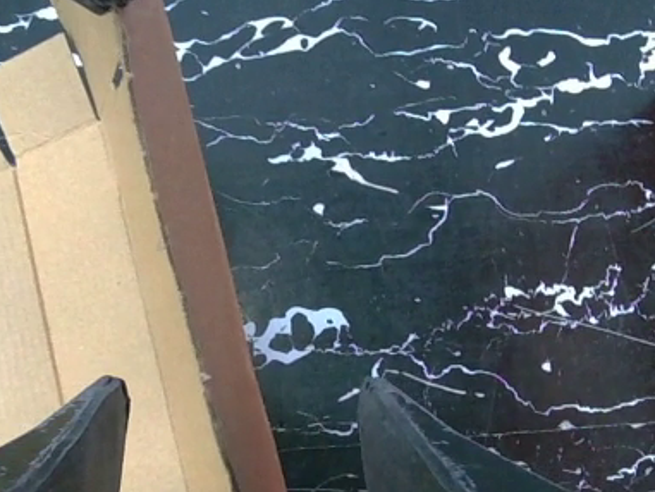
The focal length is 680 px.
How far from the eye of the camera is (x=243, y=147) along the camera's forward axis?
0.339m

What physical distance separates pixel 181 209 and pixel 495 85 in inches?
9.93

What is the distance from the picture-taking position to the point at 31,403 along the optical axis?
0.273 meters

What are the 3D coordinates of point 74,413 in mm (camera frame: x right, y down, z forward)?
(-45, 29, 113)

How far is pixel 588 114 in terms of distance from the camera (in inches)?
14.34

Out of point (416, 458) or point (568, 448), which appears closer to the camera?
point (416, 458)

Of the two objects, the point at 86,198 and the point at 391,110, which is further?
the point at 391,110

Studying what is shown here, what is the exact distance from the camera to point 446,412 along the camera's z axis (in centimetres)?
29.5

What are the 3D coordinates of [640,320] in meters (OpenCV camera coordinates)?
(0.142, 0.035, 0.320)

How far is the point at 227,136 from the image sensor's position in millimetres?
341

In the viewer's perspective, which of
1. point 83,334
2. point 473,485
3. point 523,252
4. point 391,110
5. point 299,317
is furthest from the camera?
point 391,110

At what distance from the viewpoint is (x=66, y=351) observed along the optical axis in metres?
0.281

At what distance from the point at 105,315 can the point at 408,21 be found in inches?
8.83

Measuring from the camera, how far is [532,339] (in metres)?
0.312

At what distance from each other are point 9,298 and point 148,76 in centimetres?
17.5

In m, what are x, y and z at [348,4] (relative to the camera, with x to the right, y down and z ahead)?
(0.010, -0.130, 0.380)

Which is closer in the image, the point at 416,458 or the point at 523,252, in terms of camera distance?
the point at 416,458

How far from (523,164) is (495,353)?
99 millimetres

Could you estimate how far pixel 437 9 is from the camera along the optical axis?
1.259 feet

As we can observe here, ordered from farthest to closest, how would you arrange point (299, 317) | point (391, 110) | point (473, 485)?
point (391, 110) > point (299, 317) > point (473, 485)

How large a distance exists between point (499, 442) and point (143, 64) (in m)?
0.219

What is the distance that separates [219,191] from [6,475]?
251mm

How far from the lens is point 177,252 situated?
0.151m
